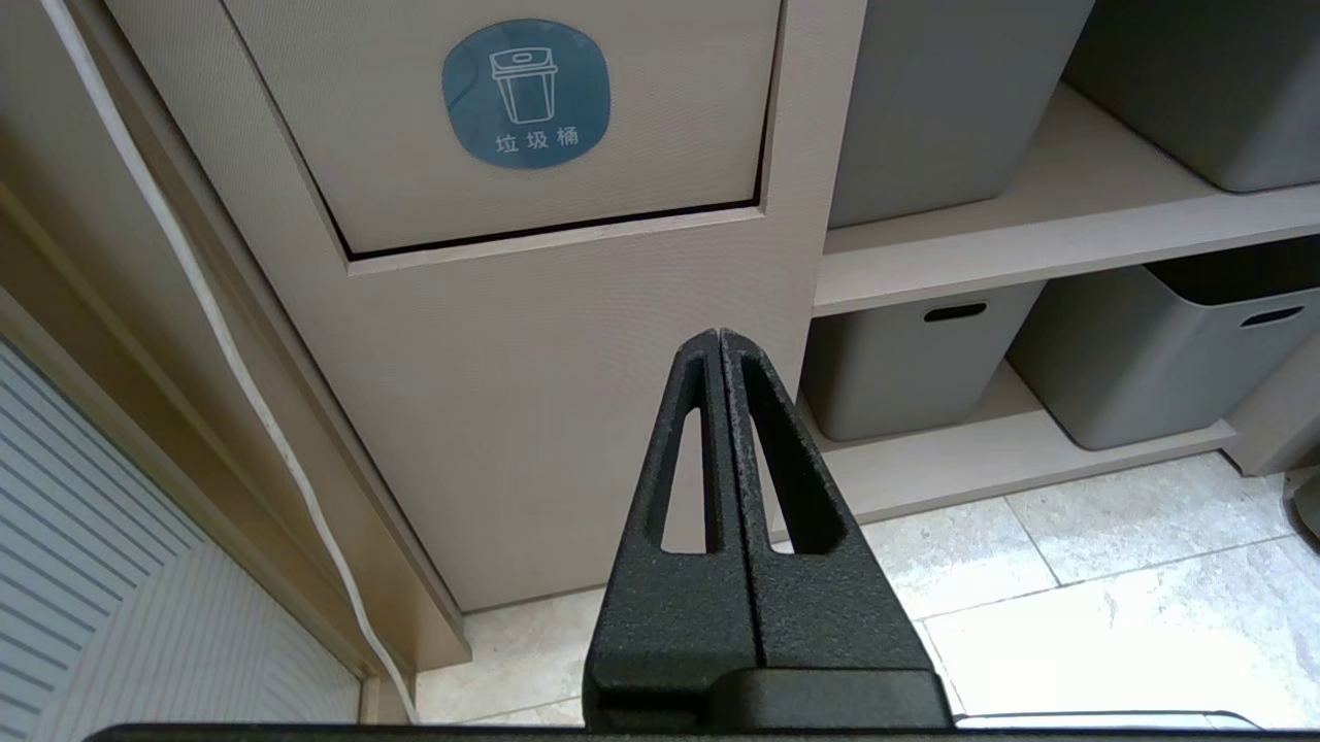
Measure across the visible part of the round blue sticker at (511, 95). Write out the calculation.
Actual span ≈ 10.0 cm
Endpoints: (444, 101), (608, 87)
Span in pixels = sqrt((608 - 444)^2 + (101 - 87)^2) = 165 px
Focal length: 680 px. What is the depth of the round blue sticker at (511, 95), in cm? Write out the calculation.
Distance = focal length * actual span / span in pixels = 680 * 10.0 / 165 = 41.2 cm
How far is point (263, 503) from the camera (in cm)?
53.5
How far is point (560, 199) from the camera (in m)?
0.477
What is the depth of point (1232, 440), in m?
0.995
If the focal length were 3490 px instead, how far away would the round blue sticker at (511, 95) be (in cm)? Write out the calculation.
Distance = focal length * actual span / span in pixels = 3490 * 10.0 / 165 = 211.5 cm
